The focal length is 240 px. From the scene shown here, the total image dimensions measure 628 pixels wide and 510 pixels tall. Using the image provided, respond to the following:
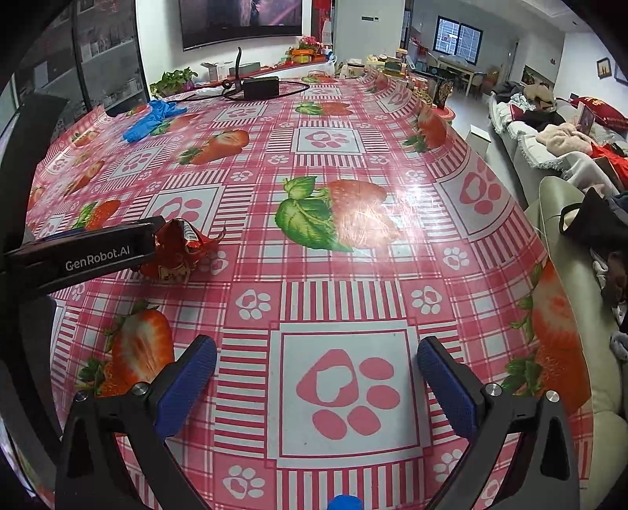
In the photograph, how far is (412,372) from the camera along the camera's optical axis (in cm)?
10.4

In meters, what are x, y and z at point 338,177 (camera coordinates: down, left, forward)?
(-0.076, -0.018, 0.193)

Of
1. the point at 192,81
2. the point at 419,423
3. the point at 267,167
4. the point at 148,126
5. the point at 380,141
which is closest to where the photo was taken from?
the point at 419,423

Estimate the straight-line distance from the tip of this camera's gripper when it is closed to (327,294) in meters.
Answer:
0.023

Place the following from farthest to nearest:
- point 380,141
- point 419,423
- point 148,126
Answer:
1. point 148,126
2. point 380,141
3. point 419,423

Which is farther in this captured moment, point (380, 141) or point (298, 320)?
point (380, 141)

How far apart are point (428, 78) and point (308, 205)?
1318 millimetres

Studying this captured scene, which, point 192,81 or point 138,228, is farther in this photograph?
point 192,81

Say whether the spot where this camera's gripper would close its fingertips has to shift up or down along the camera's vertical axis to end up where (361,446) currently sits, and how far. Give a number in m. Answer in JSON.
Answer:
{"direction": "down", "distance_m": 0.043}

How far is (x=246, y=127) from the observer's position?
262 mm

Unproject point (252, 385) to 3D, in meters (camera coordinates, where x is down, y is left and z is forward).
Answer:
(0.055, 0.030, 0.102)

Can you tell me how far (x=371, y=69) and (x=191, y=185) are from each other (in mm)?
495

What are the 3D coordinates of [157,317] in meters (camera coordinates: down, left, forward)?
(0.029, 0.093, 0.118)

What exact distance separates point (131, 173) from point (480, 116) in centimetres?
395.0

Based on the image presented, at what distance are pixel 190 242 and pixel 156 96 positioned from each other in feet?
7.002

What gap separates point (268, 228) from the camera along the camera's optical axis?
0.157 meters

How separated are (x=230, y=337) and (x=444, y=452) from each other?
123 millimetres

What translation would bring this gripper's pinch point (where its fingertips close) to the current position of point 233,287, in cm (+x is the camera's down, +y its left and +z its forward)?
(-2.5, 4.8, 0.2)

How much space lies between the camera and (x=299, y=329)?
4.67 inches

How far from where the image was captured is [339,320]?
121 millimetres

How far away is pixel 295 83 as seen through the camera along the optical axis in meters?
0.417

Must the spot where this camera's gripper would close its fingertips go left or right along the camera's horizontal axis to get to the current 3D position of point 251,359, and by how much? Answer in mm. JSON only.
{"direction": "left", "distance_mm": 33}

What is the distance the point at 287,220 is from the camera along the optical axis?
161 mm

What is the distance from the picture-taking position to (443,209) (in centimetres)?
16.5

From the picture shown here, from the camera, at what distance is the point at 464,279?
0.130 metres

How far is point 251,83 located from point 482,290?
17.86 inches

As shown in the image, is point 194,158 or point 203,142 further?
point 203,142
